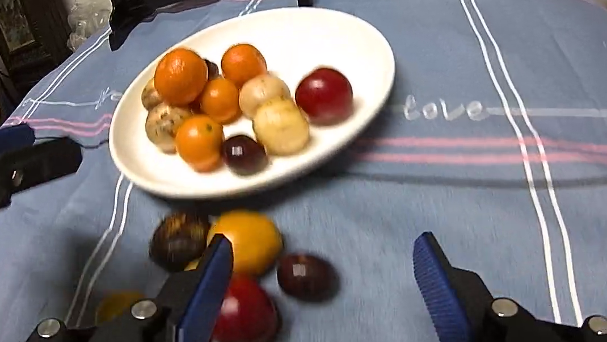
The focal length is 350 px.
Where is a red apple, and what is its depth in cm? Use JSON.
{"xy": [324, 91], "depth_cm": 24.3}
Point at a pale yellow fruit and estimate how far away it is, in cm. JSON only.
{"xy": [280, 125], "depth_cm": 22.8}
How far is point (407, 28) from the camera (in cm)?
35.3
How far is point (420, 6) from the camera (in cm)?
38.4
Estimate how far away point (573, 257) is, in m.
0.157
